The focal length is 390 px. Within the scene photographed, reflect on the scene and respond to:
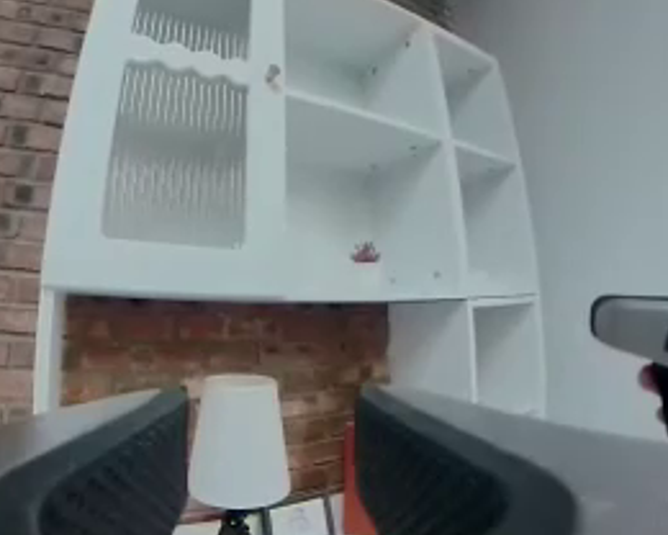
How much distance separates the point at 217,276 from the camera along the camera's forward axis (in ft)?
1.532

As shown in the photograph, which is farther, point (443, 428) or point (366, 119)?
point (366, 119)

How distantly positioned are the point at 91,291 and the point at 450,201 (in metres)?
0.666

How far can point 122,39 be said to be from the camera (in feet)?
1.349

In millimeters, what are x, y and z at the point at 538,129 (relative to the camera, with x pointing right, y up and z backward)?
(732, 457, -1258)

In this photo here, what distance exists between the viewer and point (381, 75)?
955 mm

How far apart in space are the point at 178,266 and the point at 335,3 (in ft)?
2.250

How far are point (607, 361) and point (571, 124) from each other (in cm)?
74.3

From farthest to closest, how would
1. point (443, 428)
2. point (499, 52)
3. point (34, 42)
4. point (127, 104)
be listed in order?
1. point (499, 52)
2. point (34, 42)
3. point (127, 104)
4. point (443, 428)

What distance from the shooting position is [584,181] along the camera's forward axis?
1139 millimetres

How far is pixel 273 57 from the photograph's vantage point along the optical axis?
0.545m

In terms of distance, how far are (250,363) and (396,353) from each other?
339 mm

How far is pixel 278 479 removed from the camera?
56.0cm

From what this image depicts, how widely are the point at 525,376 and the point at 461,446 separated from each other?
0.988 metres

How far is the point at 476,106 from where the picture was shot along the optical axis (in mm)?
1052

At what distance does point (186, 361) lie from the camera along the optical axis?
2.457ft

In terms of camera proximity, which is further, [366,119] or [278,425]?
[366,119]

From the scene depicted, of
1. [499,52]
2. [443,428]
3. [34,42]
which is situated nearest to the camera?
[443,428]

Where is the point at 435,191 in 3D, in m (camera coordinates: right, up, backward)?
(0.218, 0.157, -0.815)

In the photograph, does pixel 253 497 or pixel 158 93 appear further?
pixel 253 497

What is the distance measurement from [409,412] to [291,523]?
0.801m

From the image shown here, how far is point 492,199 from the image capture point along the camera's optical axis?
1.017 m

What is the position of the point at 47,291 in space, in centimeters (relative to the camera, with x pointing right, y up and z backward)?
(-31.3, -3.8, -36.4)
